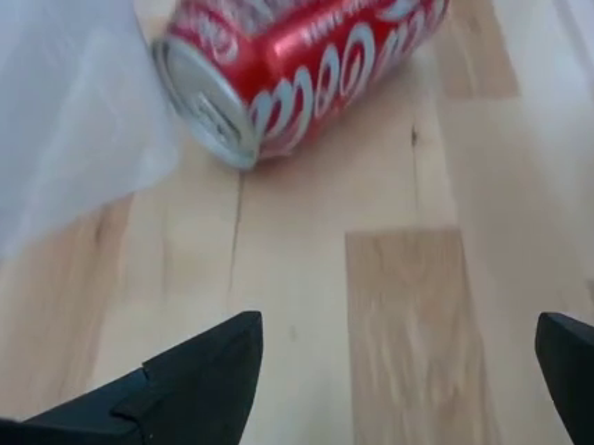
| required vertical TCP shift to the can at (x=298, y=77), wrist frame (inches; use signs: + is down) | -2.4 |
| gripper advance to level with the can at (x=298, y=77) (inches) | 2.9 |
| the can at (x=298, y=77) lateral side vs the fingertips | left |
